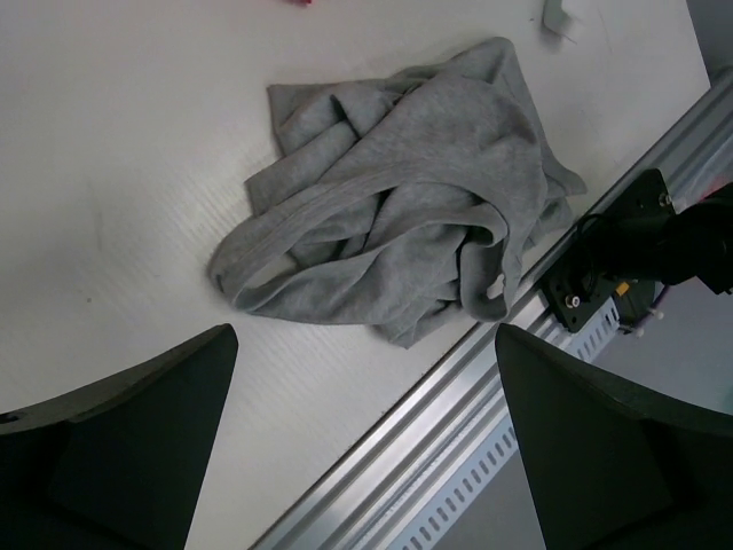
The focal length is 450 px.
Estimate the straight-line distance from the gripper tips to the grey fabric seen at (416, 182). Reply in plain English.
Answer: The separation between the fingertips and the grey fabric measures 0.173 metres.
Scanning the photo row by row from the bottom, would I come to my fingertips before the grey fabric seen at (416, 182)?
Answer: Yes.
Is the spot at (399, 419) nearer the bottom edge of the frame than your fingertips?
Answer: Yes.
